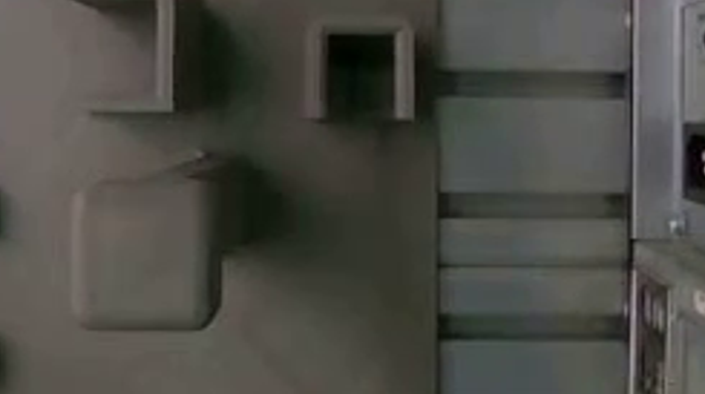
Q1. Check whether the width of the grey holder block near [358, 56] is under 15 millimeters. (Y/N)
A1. N.

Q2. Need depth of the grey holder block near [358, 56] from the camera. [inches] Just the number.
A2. 14.0

